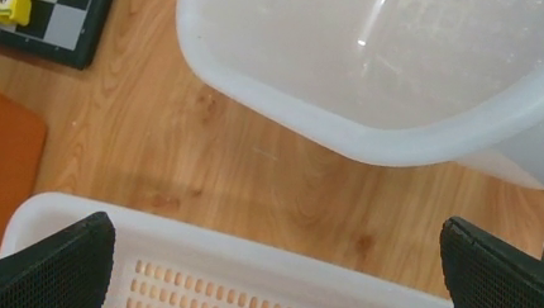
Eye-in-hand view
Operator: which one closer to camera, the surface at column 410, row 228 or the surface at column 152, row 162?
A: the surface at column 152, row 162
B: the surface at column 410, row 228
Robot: B: the surface at column 410, row 228
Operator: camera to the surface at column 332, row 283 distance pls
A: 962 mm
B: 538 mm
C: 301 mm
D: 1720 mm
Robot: C: 301 mm
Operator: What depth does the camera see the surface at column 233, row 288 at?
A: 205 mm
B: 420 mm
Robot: B: 420 mm
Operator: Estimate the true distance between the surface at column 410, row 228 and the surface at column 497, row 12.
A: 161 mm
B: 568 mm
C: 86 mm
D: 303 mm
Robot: A: 161 mm
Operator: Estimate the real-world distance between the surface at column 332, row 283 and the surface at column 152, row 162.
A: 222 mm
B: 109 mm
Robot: A: 222 mm
